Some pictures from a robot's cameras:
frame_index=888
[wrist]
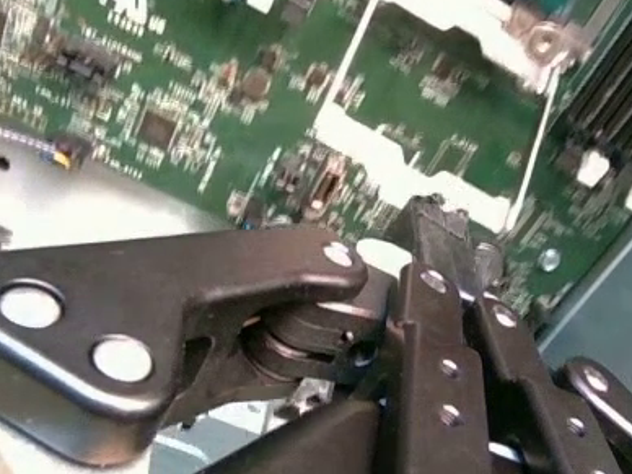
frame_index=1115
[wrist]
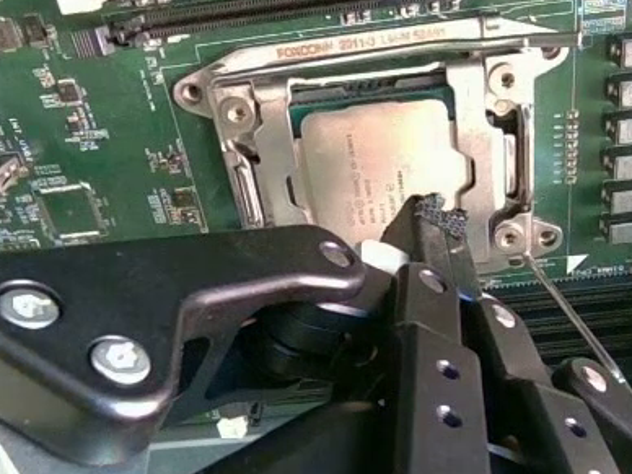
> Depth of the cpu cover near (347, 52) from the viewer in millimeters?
166
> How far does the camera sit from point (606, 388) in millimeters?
110
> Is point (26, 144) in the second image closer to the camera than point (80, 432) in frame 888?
nope
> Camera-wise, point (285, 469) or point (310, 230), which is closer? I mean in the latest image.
point (285, 469)
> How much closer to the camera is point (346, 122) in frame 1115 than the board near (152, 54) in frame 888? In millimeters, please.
45
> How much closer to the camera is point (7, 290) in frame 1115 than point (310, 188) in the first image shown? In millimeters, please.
145
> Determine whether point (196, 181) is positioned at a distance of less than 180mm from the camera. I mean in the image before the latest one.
nope
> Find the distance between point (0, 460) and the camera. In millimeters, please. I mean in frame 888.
69
